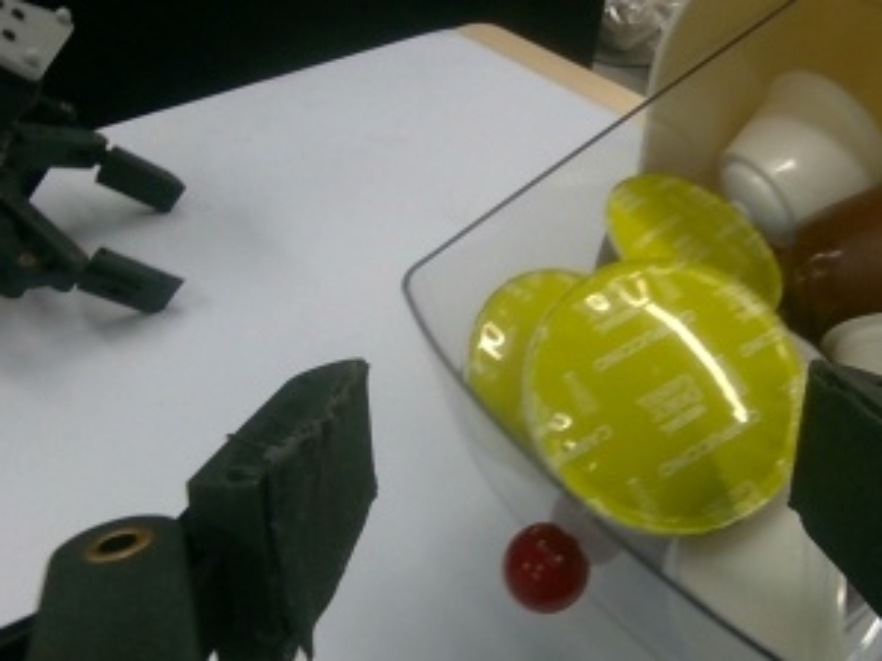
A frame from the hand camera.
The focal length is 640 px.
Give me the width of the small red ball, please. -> 1.7 centimeters
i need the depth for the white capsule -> 18.2 centimeters
